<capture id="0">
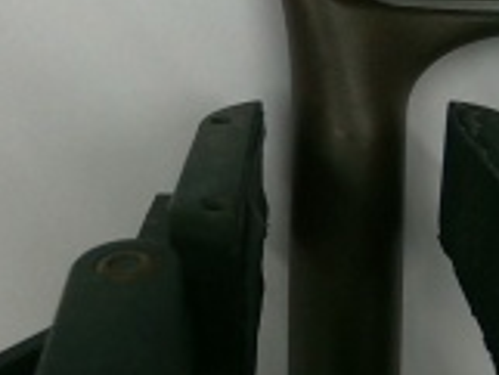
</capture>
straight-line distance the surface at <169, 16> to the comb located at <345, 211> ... 47 mm
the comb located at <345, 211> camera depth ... 93 mm
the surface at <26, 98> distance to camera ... 115 mm
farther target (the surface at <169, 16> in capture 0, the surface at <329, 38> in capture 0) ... The surface at <169, 16> in capture 0
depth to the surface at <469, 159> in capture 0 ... 85 mm
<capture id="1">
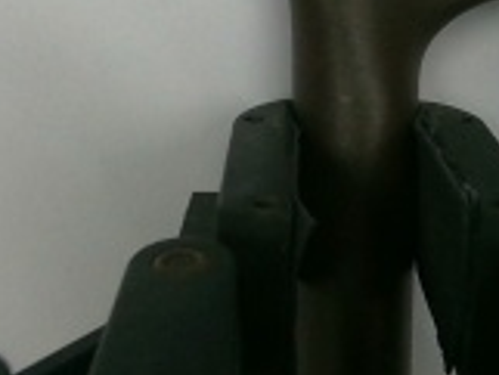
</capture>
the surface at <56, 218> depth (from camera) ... 113 mm
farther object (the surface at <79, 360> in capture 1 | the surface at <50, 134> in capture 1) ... The surface at <50, 134> in capture 1
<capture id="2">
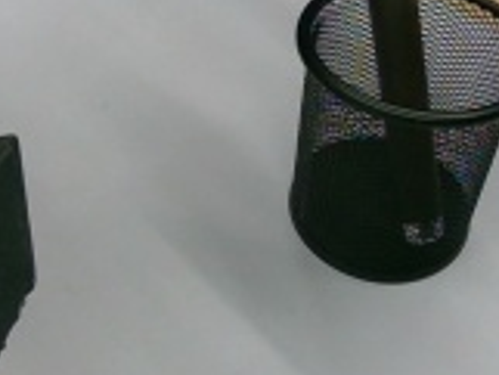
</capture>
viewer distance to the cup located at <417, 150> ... 228 mm
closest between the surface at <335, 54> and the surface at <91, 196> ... The surface at <335, 54>
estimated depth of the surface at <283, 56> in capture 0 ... 115 mm
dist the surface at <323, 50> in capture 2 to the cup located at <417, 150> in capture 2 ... 61 mm
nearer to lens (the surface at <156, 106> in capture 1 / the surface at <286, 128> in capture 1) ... The surface at <286, 128> in capture 1
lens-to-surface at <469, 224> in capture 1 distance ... 71 mm
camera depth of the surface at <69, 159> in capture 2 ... 331 mm
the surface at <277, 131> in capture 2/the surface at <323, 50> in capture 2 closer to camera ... The surface at <323, 50> in capture 2
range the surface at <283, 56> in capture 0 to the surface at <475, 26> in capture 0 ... 36 mm
